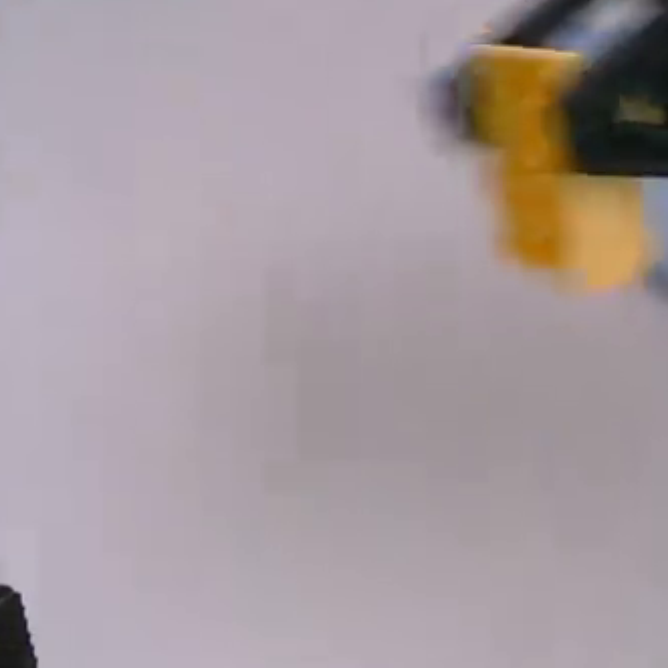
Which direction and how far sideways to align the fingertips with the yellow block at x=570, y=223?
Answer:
My estimate is 3.1 cm to the right.
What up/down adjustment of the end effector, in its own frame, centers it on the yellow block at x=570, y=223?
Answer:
The gripper should go 2.5 cm up.
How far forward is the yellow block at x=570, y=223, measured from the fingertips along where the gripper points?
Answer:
That'd be 7.9 cm.
